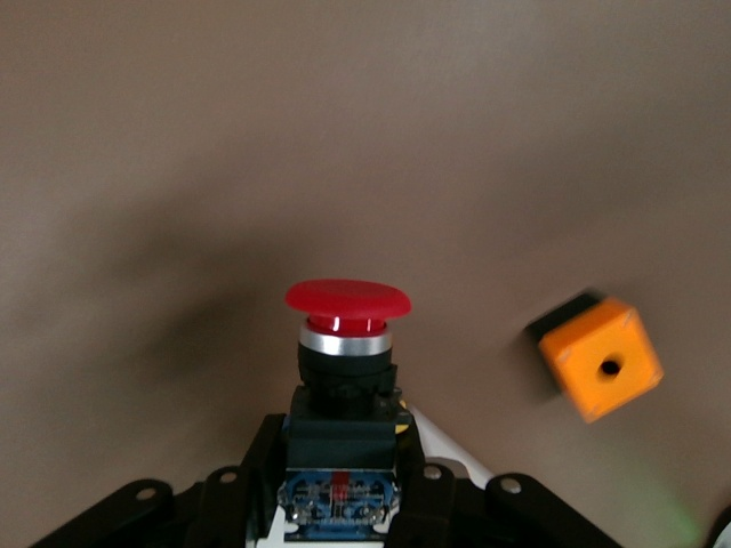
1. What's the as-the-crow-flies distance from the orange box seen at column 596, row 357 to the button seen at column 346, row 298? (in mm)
That's roughly 317mm.
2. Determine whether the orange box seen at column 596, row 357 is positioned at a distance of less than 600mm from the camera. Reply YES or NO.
YES
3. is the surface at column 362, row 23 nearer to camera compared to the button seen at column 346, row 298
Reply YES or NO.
NO
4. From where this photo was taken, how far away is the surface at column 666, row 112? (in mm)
Estimated at 379mm.
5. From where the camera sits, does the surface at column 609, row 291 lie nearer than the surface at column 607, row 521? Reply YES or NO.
YES
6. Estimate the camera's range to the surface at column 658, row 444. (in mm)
Somewhere near 478mm.
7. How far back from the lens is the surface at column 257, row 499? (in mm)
It's 121mm away.
